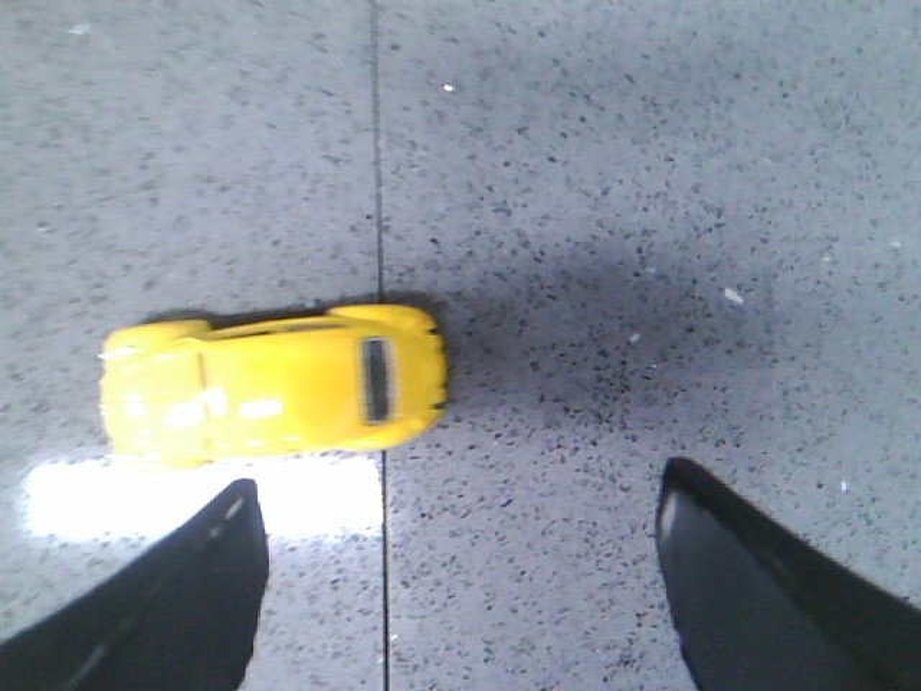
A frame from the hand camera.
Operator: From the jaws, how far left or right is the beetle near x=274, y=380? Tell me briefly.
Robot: It's 2.2 in to the left.
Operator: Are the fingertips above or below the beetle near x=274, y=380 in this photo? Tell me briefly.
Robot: In the photo, the fingertips are below the beetle near x=274, y=380.
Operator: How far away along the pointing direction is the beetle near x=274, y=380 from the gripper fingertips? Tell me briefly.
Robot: That'd be 3.4 in.
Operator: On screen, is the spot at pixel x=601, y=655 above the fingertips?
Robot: No.
